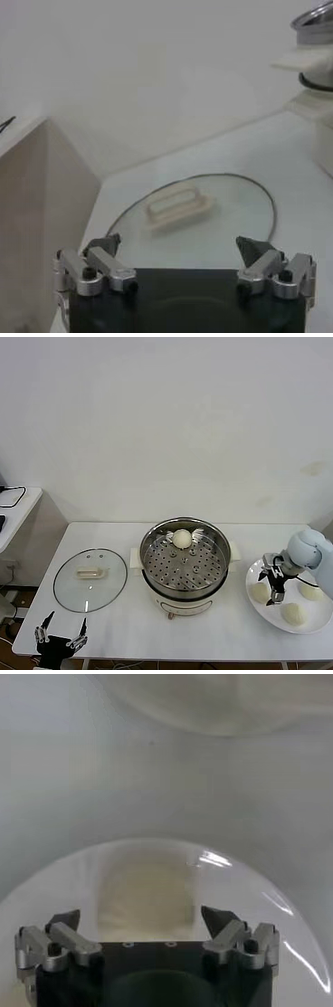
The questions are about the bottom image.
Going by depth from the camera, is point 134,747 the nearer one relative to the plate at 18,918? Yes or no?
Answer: No.
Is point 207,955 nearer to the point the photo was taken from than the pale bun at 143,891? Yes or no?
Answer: Yes.
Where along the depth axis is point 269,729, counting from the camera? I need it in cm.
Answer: Approximately 29.2 centimetres.
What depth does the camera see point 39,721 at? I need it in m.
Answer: Approximately 0.248 metres.
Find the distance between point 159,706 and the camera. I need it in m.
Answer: Approximately 0.271 metres.
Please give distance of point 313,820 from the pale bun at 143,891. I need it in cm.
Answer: Approximately 17.6 centimetres.
